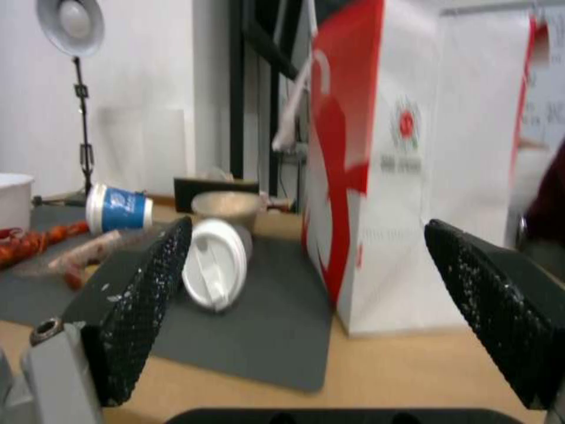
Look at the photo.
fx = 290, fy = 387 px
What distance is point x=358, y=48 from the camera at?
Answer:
~311 mm
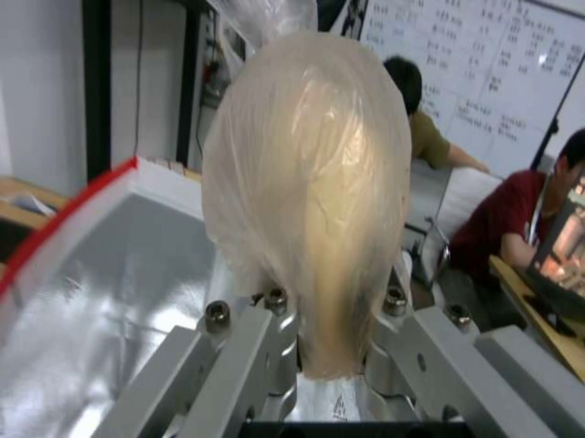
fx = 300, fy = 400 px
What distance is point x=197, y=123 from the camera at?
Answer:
~1501 mm
